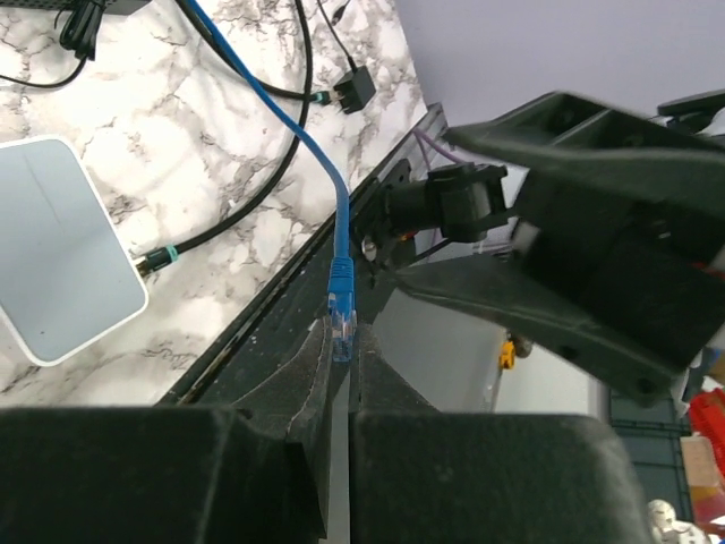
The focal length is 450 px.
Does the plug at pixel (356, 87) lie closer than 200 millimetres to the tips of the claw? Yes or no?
No
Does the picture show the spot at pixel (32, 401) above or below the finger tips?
Below
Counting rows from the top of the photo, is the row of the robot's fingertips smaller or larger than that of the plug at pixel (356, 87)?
Larger
